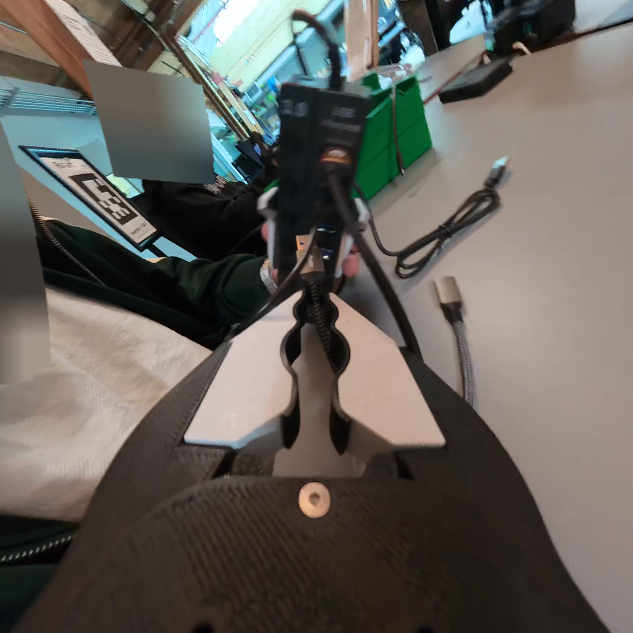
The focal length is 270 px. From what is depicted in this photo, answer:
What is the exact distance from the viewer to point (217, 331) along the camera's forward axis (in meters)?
0.41

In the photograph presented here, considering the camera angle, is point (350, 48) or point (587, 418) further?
point (350, 48)

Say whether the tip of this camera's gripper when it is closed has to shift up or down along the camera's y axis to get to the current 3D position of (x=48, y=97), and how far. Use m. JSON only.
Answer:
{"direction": "up", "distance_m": 3.003}

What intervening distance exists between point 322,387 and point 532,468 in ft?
0.51

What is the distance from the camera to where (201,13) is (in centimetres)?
460.9

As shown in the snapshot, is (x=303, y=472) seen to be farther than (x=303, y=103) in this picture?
Yes

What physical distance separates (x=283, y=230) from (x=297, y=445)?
0.17 m

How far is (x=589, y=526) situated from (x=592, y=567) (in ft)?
0.04

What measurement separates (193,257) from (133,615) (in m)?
1.21

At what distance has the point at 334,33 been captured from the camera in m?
4.78

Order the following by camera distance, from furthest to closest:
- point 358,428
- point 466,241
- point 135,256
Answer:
point 135,256 > point 466,241 > point 358,428

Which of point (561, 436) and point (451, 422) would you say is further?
point (561, 436)

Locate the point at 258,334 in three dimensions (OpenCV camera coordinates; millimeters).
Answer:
(-21, 7, 99)

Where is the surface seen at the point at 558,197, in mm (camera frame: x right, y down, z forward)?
(201, -99, 220)

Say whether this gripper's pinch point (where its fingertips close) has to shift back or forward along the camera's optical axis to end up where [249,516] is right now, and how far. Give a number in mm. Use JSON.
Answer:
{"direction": "back", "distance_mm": 105}

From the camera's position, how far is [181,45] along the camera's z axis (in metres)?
4.64

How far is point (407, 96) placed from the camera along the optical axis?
388 mm

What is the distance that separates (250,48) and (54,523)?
7102 mm

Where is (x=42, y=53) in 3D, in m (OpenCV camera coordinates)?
(-3.464, -3.323, 3.356)

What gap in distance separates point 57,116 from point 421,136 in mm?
5876

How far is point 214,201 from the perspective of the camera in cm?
101.2

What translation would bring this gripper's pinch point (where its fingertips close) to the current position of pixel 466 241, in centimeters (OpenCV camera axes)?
(14.3, -5.7, 10.0)

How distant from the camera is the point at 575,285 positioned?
0.552 feet

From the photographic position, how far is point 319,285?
144mm

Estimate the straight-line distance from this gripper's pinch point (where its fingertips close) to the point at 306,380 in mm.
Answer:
138

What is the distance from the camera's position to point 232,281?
14.98 inches

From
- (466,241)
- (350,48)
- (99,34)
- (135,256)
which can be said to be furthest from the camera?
(99,34)
